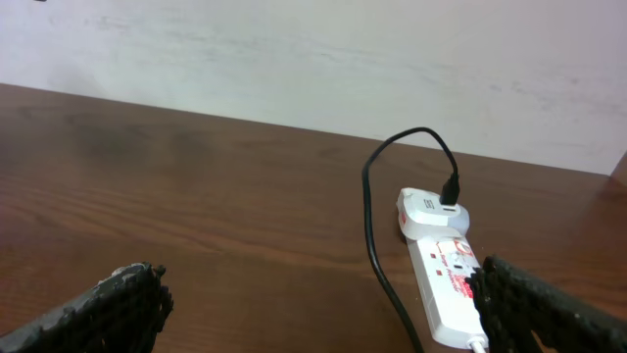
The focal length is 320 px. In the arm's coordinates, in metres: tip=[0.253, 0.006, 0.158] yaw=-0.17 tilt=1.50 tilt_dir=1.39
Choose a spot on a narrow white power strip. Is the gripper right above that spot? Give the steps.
Narrow white power strip: pixel (434, 224)
Going straight down, the gripper lands: below the picture
Error right in the picture ≈ 0.146 m
Error up in the picture ≈ 0.210 m
Picture right, in the arm's axes = (cos(yaw), sin(yaw)) = (cos(-0.17), sin(-0.17)) = (0.986, -0.169)
Picture up, in the arm's axes = (-sin(yaw), cos(yaw)) = (0.169, 0.986)
Move = error right × picture right + error up × picture up = 0.146 × (0.986, -0.169) + 0.210 × (0.169, 0.986) = (0.179, 0.182) m
New position = tip + move = (0.253, 0.006) + (0.179, 0.182) = (0.432, 0.188) m
Distance to move = √(0.179² + 0.182²) = 0.255 m
Lined up (within 0.02 m)? 0.255 ≥ 0.02, so no
